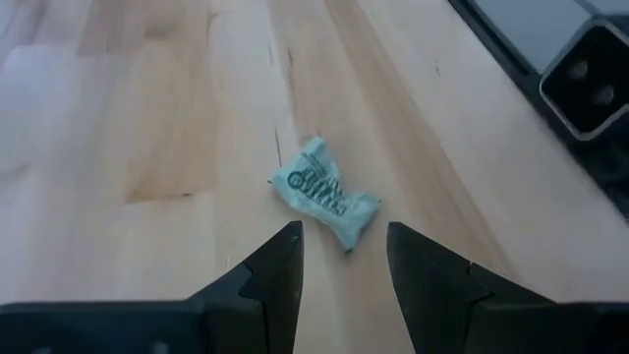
Estimate the straight-line distance from the gripper tips to the packet at 326,193. (Unit: centimetres) Answer in JSON.

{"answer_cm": 3.9}

